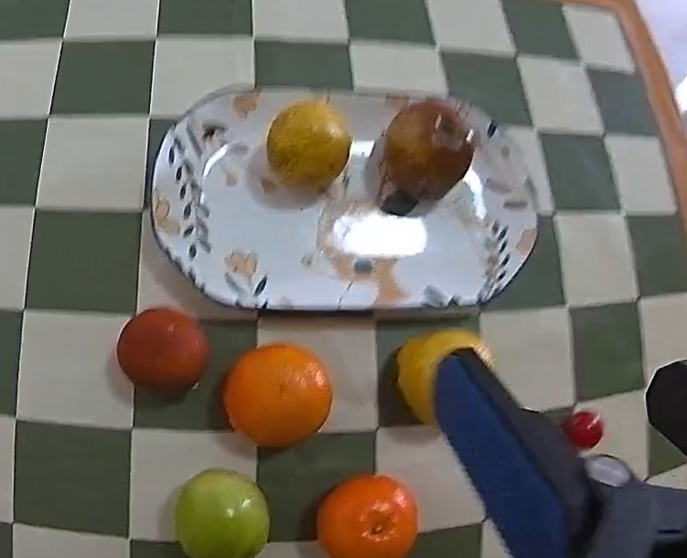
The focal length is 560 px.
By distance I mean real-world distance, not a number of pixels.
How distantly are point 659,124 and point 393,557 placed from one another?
44.9cm

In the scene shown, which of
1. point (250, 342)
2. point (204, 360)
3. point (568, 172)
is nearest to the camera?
point (204, 360)

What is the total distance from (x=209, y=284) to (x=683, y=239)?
16.67 inches

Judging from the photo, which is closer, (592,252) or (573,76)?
(592,252)

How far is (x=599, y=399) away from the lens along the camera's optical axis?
403mm

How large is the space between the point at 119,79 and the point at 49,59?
6.4cm

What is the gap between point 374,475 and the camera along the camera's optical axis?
0.356 meters

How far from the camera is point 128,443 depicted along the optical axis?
0.327 metres

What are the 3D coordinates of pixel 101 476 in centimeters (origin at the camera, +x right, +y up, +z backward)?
(-14.5, -13.1, -31.9)

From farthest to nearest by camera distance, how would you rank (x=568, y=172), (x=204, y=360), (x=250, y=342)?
(x=568, y=172) > (x=250, y=342) > (x=204, y=360)

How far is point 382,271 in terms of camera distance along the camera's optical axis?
379mm

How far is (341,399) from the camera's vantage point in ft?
1.191

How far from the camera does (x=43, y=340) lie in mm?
329

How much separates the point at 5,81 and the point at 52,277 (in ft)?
0.560

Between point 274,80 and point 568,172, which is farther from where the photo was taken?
point 568,172

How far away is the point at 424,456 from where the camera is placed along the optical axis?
0.366 metres

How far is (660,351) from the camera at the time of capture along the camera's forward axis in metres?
0.424

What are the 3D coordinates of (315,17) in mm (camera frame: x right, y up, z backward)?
(-17, 214, -428)

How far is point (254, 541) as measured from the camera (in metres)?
0.294

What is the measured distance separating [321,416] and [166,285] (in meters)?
0.133

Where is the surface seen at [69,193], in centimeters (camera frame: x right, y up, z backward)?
(-19.0, 5.7, -35.4)

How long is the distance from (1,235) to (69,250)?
54mm

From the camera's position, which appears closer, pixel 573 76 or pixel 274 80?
pixel 274 80
